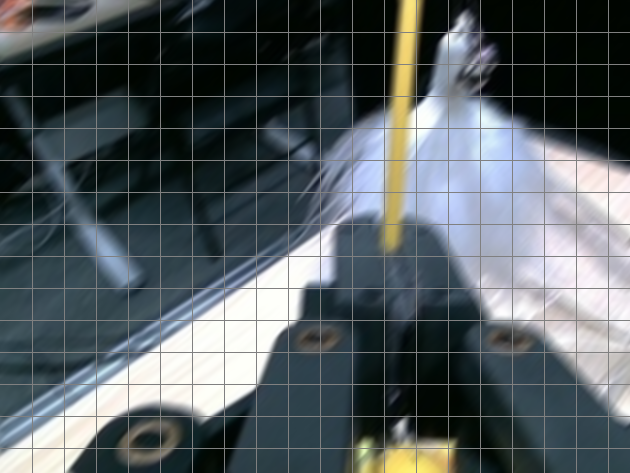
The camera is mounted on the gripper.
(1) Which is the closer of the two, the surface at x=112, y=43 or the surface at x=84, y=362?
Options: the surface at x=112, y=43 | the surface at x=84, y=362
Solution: the surface at x=112, y=43
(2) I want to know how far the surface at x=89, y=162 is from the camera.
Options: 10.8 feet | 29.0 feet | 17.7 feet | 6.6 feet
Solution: 6.6 feet
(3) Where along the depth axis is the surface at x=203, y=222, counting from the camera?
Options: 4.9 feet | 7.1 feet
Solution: 4.9 feet
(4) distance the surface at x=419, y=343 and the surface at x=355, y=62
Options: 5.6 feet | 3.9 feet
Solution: 5.6 feet
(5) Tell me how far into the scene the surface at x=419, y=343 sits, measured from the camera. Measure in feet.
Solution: 0.3 feet
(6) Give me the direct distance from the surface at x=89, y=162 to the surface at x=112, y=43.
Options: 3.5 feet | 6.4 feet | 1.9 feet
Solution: 3.5 feet
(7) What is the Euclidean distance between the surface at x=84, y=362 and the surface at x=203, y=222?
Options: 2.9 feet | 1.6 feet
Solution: 1.6 feet
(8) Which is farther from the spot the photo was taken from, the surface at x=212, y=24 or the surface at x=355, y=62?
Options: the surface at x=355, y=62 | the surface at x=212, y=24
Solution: the surface at x=355, y=62
